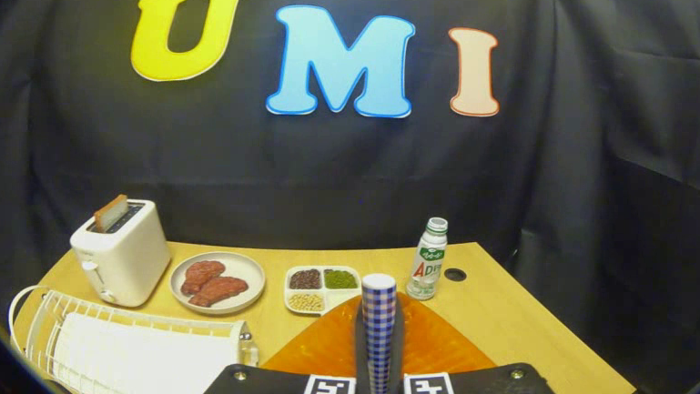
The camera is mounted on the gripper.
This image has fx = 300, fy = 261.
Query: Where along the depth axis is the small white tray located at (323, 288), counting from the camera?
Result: 55cm
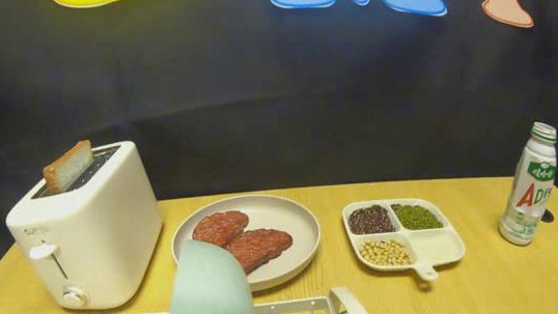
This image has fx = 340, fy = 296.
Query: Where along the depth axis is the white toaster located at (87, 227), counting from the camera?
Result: 29cm
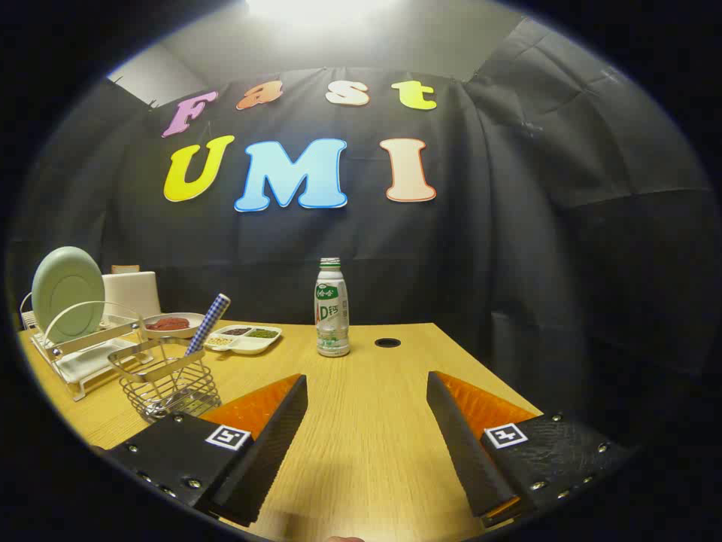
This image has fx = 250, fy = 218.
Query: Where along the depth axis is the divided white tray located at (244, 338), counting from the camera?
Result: 43cm
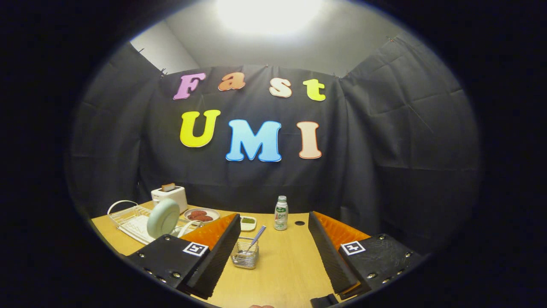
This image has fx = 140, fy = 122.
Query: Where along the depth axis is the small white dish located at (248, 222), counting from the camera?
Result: 61cm
